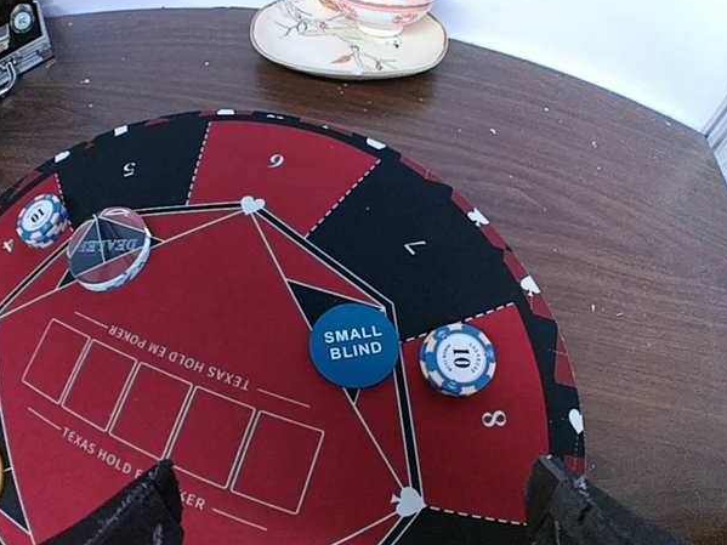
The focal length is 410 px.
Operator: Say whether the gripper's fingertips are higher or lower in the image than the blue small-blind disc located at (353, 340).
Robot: The gripper's fingertips are lower in the image.
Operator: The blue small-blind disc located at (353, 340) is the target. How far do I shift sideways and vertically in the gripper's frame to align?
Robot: Move 1 millimeter left and 35 millimeters down.
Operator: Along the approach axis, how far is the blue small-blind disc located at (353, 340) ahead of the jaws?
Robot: Estimated 124 millimeters.
